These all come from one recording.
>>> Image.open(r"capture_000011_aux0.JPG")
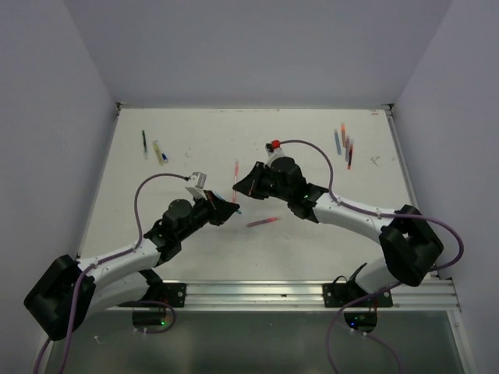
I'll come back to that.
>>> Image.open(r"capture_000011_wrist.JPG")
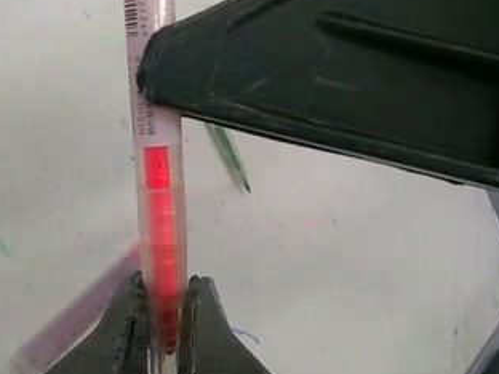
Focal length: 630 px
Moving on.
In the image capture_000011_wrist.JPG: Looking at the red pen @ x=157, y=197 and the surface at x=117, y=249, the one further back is the surface at x=117, y=249.
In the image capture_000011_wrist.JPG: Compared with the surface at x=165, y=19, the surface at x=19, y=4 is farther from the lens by 186 mm.
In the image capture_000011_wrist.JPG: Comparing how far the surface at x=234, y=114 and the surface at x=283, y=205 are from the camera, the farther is the surface at x=283, y=205.
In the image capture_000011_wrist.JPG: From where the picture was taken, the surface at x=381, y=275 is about 475 mm away.
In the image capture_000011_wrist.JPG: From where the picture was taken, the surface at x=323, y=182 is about 460 mm away.
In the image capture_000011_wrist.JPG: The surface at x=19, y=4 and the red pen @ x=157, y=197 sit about 226 mm from each other.
